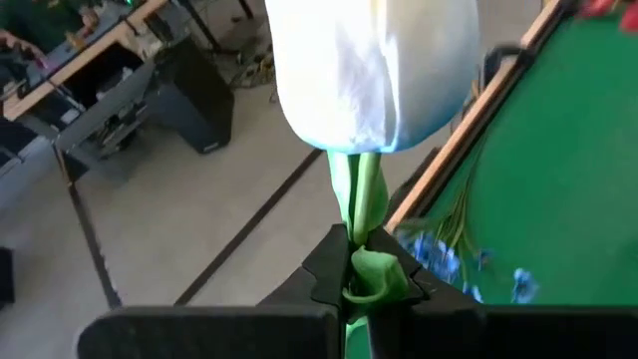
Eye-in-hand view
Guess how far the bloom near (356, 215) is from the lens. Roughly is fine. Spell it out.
Ten centimetres
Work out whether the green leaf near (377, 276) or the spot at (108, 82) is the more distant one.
The spot at (108, 82)
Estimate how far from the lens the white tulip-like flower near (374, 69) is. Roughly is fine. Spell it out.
Eight centimetres
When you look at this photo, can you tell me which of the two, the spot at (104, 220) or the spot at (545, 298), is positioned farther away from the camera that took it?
The spot at (104, 220)
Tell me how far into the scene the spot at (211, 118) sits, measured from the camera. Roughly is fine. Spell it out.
Two hundred twenty-two centimetres
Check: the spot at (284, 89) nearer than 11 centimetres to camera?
Yes
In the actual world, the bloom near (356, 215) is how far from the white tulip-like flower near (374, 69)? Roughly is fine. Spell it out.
Four centimetres
